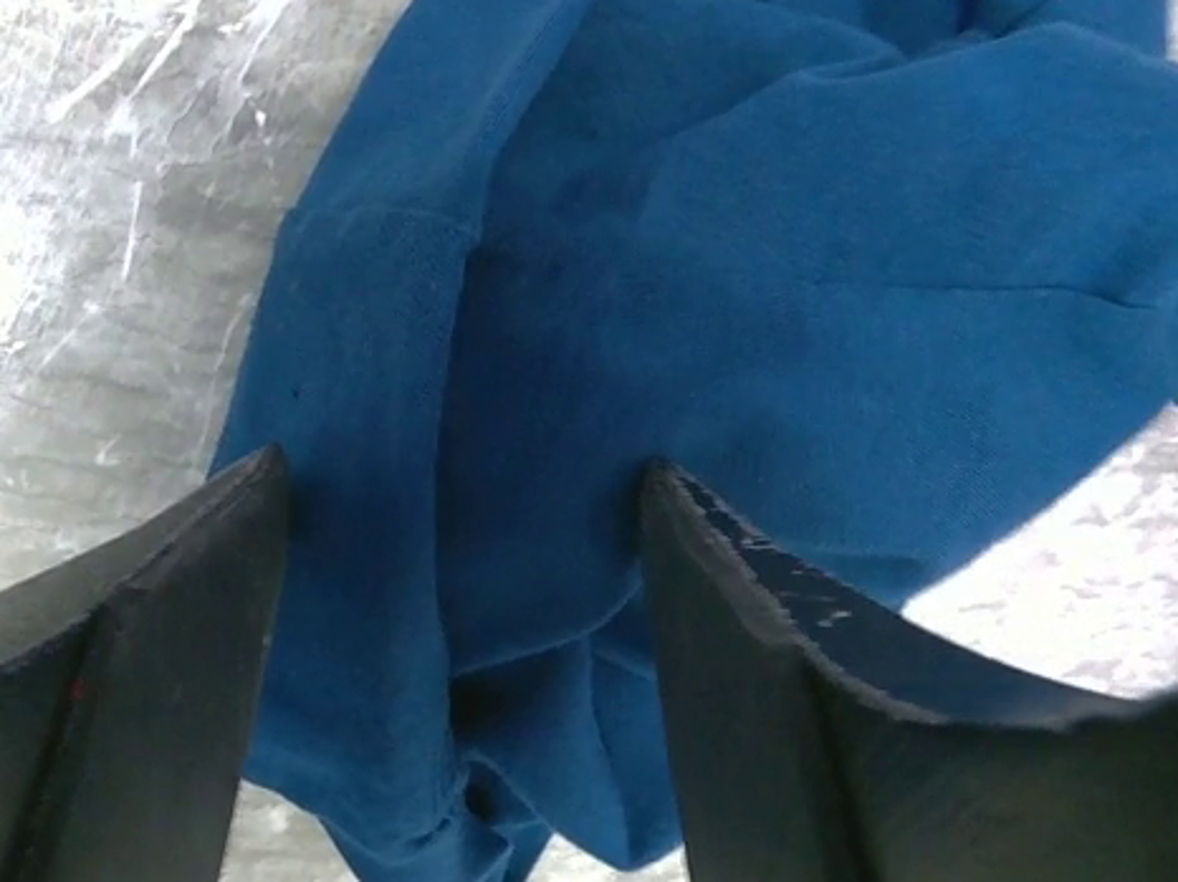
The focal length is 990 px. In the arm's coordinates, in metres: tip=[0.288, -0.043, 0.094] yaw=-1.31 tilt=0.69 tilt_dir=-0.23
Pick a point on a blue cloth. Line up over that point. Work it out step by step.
Blue cloth: at (789, 185)
Going straight down, the gripper lands at: (450, 466)
Gap right in the image ≈ 0.052 m
Gap up in the image ≈ 0.042 m
Image right, in the arm's axes = (cos(yaw), sin(yaw)) = (cos(-1.31), sin(-1.31)) = (0.258, -0.966)
Image up, in the arm's axes = (-sin(yaw), cos(yaw)) = (0.966, 0.258)
Move = gap right · image right + gap up · image up = 0.052 · (0.258, -0.966) + 0.042 · (0.966, 0.258) = (0.054, -0.039) m
Goal = tip + move = (0.288, -0.043) + (0.054, -0.039) = (0.342, -0.082) m
Length of the move = √(0.054² + (-0.039)²) = 0.067 m
Already lined up (within 0.02 m)? 0.067 ≥ 0.02, so no
